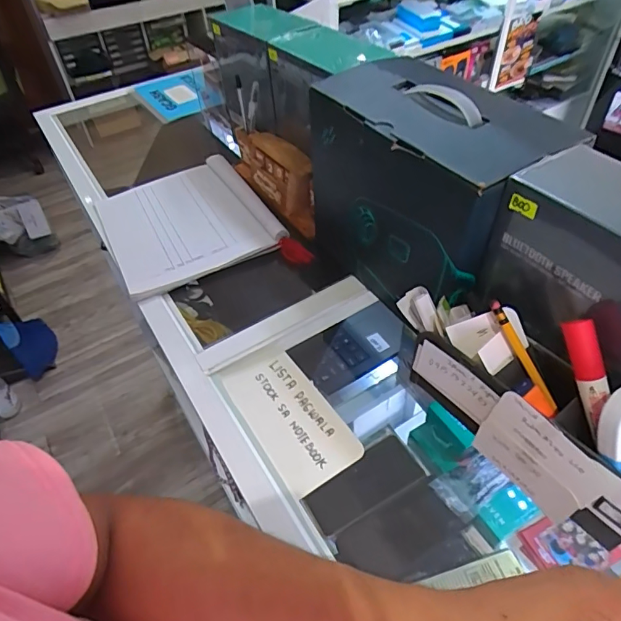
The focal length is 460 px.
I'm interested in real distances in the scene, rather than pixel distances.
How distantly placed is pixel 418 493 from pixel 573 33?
238.4cm

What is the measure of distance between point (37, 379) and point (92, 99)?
1.14m

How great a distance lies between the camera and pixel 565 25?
216.3cm

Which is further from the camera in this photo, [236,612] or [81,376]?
[81,376]

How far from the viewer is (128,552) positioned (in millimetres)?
303

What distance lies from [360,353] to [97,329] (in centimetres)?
140.5

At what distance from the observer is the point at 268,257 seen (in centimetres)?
60.5

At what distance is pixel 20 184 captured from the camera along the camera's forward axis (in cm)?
216.9

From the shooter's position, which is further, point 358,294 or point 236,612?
point 358,294

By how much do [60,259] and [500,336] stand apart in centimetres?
210.1

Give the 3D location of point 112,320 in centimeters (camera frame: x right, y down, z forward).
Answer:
(-80.5, 3.9, 185.6)

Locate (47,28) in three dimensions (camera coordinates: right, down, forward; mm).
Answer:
(-904, -969, 1573)

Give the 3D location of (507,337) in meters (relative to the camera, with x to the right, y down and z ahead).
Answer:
(0.156, 0.022, 0.362)

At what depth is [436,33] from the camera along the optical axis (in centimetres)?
167.7

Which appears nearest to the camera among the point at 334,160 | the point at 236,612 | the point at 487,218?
the point at 236,612

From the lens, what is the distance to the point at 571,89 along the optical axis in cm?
236.4

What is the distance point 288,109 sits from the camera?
738 mm

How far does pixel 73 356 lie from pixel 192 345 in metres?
1.47

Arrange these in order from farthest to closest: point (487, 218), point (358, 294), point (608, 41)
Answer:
1. point (608, 41)
2. point (358, 294)
3. point (487, 218)

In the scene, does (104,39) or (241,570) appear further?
(104,39)

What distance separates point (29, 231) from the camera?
76.51 inches

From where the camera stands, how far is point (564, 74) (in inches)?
88.82

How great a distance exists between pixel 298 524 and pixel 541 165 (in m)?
0.34
